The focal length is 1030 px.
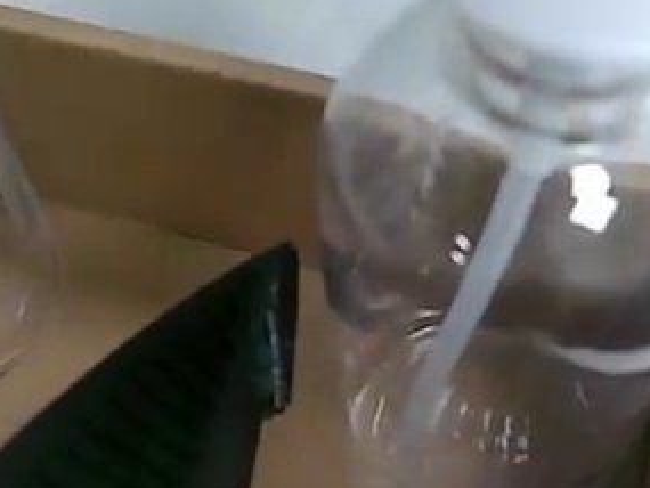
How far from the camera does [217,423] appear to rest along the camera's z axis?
10.8cm

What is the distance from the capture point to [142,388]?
11.1 cm

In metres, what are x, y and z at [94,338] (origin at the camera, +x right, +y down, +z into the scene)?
(-0.041, 0.017, 0.187)

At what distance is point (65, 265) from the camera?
0.635 ft

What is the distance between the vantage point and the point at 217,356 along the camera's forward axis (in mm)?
117

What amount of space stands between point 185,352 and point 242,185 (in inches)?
2.44

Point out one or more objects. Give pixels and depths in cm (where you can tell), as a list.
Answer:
- box (204,117): 15.9 cm
- clear bottle (543,286)

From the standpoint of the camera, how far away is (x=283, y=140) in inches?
6.28

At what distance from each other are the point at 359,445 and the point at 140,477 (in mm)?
79

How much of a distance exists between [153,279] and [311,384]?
0.036m

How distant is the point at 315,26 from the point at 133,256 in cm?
6.8

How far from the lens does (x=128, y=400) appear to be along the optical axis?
0.357ft

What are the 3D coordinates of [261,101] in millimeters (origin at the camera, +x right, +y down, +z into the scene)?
(-9, -21, 152)

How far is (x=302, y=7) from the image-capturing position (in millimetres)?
229

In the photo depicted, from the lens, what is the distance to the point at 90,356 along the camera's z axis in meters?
0.186
